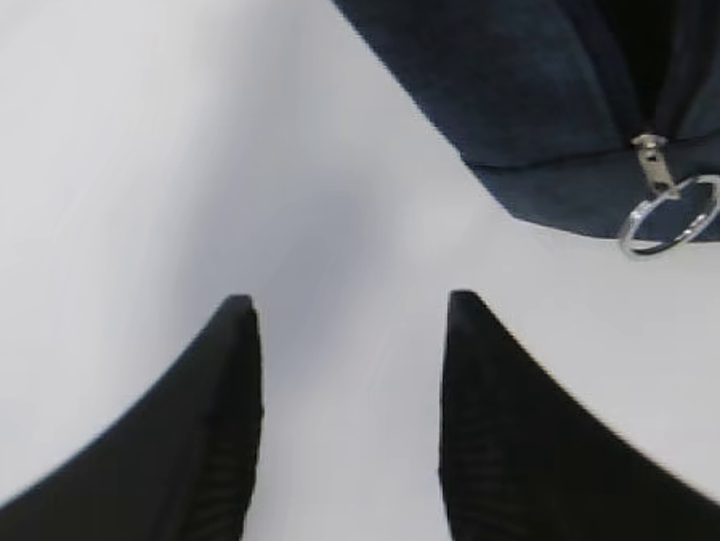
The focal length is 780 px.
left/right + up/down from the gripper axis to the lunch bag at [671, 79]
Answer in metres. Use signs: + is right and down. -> 0.061, -0.030
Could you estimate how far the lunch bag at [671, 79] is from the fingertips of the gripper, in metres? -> 0.079
